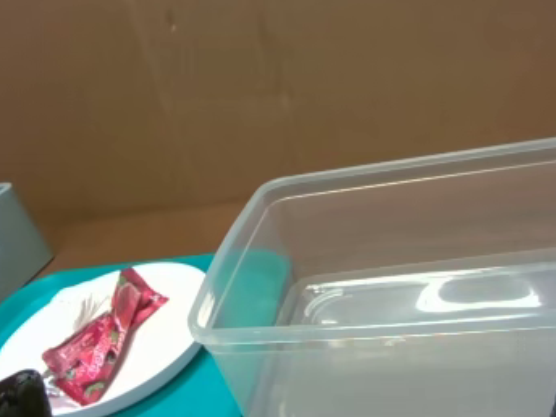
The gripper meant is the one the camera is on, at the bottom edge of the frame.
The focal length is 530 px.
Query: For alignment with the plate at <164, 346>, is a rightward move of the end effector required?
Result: No.
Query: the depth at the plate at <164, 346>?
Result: Around 41.1cm.
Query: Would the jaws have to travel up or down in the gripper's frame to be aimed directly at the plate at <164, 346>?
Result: Down.
